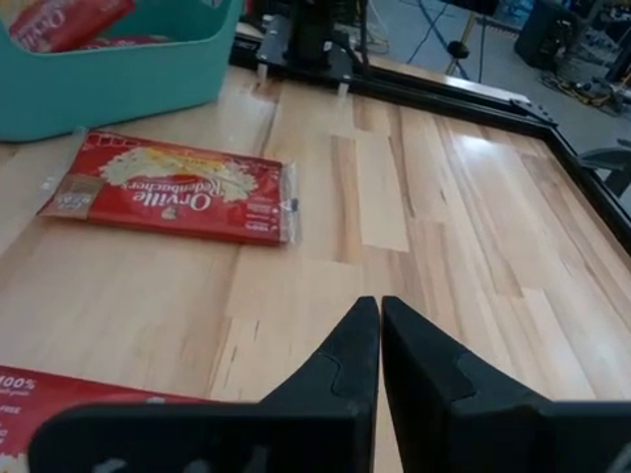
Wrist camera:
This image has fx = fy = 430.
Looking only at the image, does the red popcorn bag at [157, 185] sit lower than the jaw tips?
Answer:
no
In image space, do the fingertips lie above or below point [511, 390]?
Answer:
above
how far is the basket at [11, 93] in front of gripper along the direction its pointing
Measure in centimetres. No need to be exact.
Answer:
~22 centimetres
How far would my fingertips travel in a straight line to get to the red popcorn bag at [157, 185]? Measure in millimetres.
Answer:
~264 millimetres
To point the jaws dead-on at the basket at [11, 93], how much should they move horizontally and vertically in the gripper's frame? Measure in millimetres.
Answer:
248 millimetres to the left, 47 millimetres up
